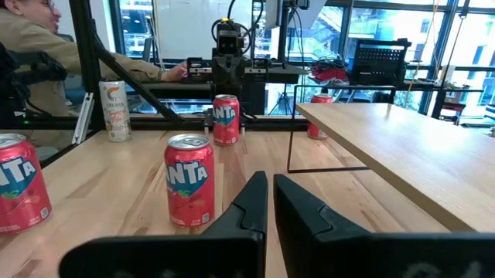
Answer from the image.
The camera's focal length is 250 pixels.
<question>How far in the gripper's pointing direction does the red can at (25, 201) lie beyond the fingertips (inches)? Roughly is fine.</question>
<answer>7 in.</answer>
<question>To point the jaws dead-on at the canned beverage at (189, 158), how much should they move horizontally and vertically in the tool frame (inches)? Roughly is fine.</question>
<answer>3 in to the left, 3 in down.</answer>
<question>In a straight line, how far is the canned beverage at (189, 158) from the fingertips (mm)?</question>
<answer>220 mm.</answer>
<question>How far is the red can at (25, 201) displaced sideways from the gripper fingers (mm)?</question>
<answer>305 mm to the left.</answer>
